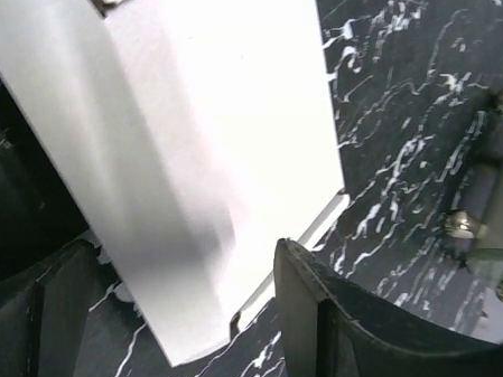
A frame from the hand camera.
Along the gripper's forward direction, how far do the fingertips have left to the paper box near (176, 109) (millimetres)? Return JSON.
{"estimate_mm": 16}
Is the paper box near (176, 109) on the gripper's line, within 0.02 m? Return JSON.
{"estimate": false}
